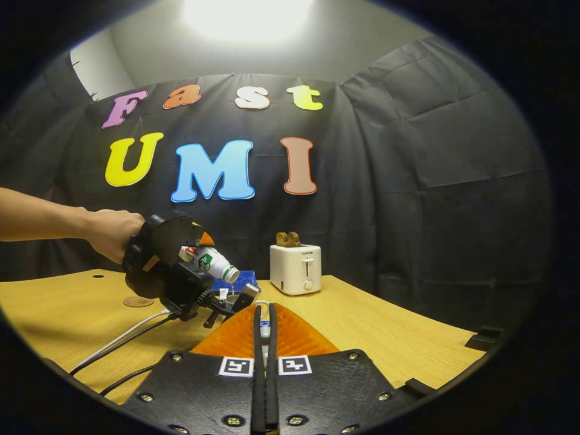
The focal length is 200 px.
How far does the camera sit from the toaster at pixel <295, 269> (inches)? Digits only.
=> 20.9
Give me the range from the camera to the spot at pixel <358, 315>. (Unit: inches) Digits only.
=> 13.7
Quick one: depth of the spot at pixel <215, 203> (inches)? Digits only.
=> 28.9
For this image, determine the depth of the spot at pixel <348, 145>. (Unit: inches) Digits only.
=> 33.2
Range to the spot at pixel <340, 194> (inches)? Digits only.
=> 32.7
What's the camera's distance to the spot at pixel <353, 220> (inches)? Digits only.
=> 30.7
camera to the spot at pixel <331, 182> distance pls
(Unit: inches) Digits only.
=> 33.6
